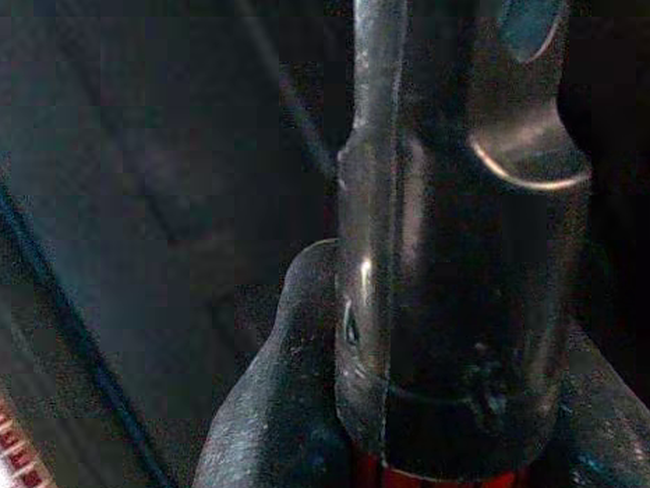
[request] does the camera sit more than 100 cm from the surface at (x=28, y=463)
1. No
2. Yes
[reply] 1
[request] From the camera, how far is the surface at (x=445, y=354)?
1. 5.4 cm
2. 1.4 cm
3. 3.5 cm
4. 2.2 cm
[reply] 1
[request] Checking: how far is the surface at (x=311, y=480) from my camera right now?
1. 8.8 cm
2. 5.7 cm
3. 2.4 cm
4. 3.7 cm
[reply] 2
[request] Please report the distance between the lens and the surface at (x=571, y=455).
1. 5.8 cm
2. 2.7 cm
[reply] 1
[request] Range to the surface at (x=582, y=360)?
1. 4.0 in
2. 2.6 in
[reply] 2
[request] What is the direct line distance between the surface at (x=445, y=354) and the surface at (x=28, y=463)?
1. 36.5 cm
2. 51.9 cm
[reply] 2
